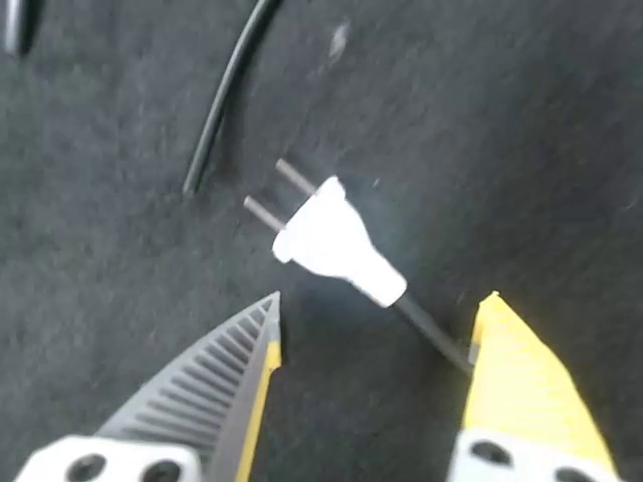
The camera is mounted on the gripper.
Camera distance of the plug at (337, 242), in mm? Roughly 132 millimetres
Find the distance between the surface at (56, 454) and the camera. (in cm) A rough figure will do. Roughly 7 centimetres
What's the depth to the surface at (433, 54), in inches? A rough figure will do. Roughly 5 inches
